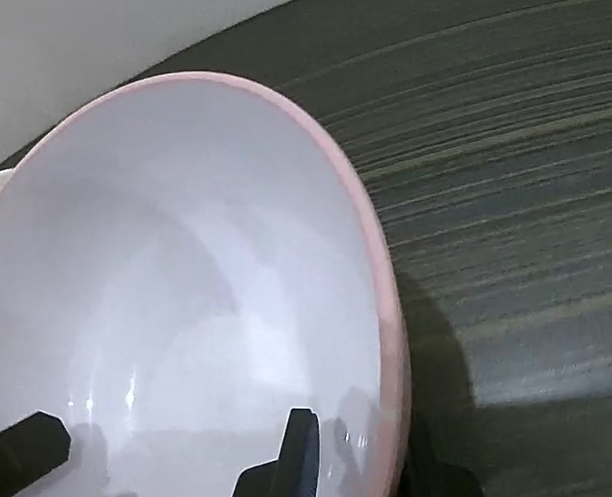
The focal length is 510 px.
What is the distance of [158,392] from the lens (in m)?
0.15

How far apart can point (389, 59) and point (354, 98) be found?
0.03 meters

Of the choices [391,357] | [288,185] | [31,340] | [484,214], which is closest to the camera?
[391,357]

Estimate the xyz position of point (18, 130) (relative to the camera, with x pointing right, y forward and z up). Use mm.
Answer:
(-236, 359, 100)

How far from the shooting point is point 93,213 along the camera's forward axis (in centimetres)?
14.5

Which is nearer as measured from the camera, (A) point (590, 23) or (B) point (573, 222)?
(B) point (573, 222)

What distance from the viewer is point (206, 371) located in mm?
152

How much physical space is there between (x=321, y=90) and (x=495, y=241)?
0.12m

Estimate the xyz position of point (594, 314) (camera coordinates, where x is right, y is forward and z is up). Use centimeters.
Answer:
(9.4, 14.5, -2.0)

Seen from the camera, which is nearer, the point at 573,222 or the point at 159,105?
the point at 159,105

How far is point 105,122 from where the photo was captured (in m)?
0.13

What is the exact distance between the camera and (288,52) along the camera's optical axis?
0.26 m

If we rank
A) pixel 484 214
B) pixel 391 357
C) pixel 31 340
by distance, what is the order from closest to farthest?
pixel 391 357
pixel 31 340
pixel 484 214

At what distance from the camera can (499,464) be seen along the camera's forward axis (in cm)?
13.9

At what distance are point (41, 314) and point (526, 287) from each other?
160 millimetres

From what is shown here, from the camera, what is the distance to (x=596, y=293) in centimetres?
14.8

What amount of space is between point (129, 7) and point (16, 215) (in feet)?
0.67

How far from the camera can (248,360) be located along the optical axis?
0.15m

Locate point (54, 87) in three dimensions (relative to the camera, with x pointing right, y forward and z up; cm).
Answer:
(-18.7, 32.9, 12.2)

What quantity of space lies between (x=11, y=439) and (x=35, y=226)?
63 millimetres

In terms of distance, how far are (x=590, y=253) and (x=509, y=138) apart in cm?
5.8

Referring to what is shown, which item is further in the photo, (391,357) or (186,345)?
(186,345)

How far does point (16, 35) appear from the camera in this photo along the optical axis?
0.28 meters
